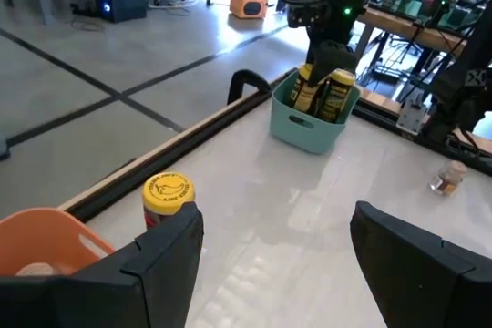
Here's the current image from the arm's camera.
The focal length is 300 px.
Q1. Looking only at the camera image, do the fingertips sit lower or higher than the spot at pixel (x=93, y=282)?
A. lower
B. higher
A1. B.

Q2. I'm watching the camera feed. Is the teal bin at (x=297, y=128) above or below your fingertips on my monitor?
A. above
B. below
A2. A.

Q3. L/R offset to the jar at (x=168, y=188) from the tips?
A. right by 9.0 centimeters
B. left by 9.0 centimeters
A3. B.

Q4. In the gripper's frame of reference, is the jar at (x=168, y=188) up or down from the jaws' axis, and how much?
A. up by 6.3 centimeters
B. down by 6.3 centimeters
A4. B.

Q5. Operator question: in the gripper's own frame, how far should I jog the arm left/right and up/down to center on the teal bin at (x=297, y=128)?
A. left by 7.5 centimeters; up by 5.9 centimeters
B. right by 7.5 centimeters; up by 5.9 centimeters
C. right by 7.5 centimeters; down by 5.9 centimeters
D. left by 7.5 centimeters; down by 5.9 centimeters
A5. C.

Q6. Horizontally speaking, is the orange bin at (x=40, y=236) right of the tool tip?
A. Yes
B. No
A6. B.

